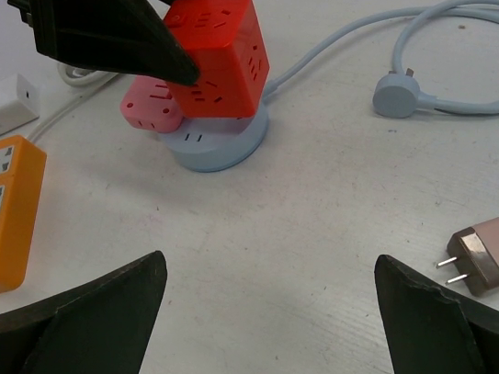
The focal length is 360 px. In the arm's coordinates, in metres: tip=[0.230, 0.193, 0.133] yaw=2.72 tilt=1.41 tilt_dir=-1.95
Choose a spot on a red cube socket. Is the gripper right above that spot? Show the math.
Red cube socket: pixel (217, 29)
Going straight down, the gripper lands at: (313, 328)
Gap right in the picture: about -0.035 m
Gap up in the picture: about 0.157 m
Picture right, in the arm's axes = (cos(yaw), sin(yaw)) = (cos(2.72), sin(2.72)) = (-0.912, 0.409)
Picture up, in the arm's axes = (-sin(yaw), cos(yaw)) = (-0.409, -0.912)
Move = gap right * picture right + gap up * picture up = -0.035 * (-0.912, 0.409) + 0.157 * (-0.409, -0.912) = (-0.032, -0.157) m
Target = tip + move = (0.230, 0.193) + (-0.032, -0.157) = (0.198, 0.036) m
Length of the move = sqrt((-0.032)^2 + (-0.157)^2) = 0.160 m
Lined up (within 0.02 m)? 0.160 >= 0.02, so no
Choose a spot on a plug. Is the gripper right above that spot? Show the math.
Plug: pixel (495, 254)
Going straight down, the gripper lands at: (313, 328)
Gap right in the picture: about 0.119 m
Gap up in the picture: about 0.034 m
Picture right, in the arm's axes = (cos(yaw), sin(yaw)) = (cos(2.72), sin(2.72)) = (-0.912, 0.409)
Picture up, in the arm's axes = (-sin(yaw), cos(yaw)) = (-0.409, -0.912)
Move = gap right * picture right + gap up * picture up = 0.119 * (-0.912, 0.409) + 0.034 * (-0.409, -0.912) = (-0.122, 0.018) m
Target = tip + move = (0.230, 0.193) + (-0.122, 0.018) = (0.108, 0.211) m
Length of the move = sqrt((-0.122)^2 + 0.018^2) = 0.123 m
Lined up (within 0.02 m)? 0.123 >= 0.02, so no
